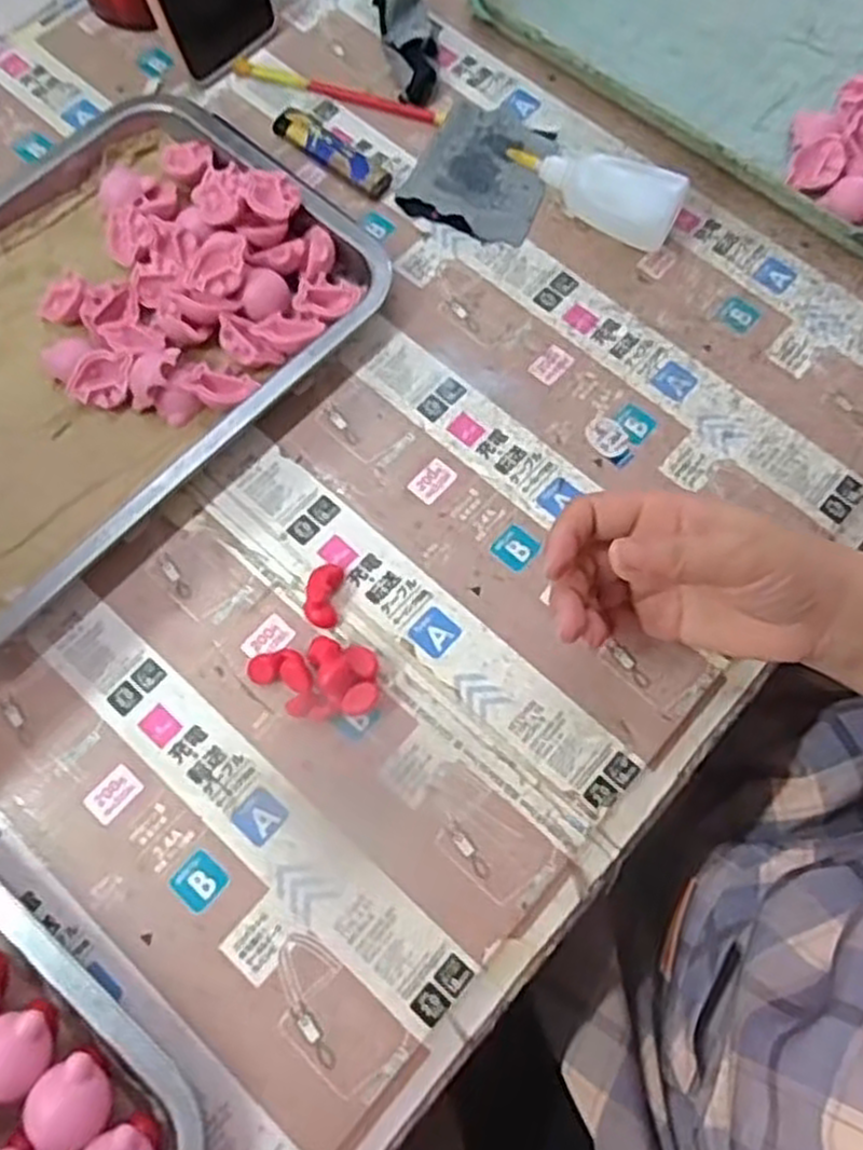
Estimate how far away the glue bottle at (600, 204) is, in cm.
47.5
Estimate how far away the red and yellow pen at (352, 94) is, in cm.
51.2
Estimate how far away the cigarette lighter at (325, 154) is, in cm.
49.2
